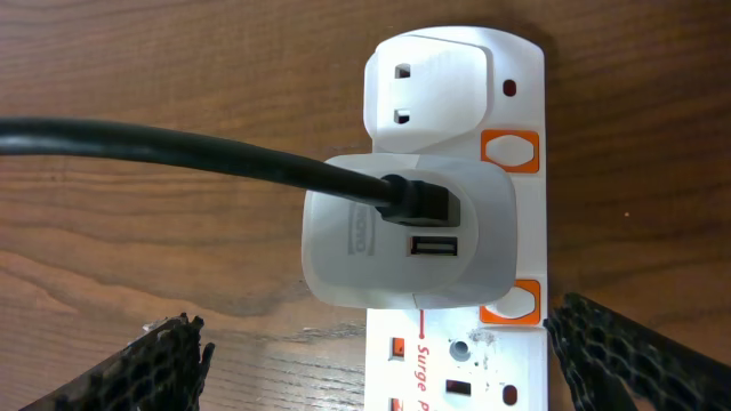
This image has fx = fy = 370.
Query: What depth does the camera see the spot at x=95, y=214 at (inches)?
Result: 9.3
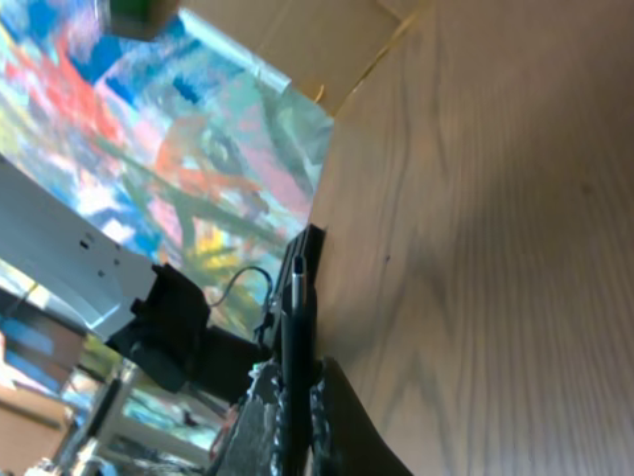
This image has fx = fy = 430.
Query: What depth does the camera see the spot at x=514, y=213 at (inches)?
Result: 10.9
